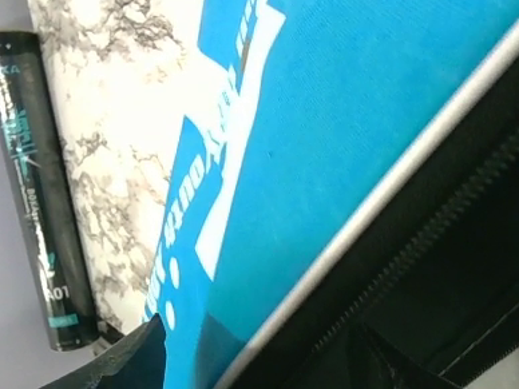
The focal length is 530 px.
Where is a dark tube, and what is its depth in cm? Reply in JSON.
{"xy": [10, 55], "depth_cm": 58.6}
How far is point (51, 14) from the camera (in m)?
0.553
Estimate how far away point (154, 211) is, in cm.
45.9
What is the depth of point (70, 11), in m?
0.505
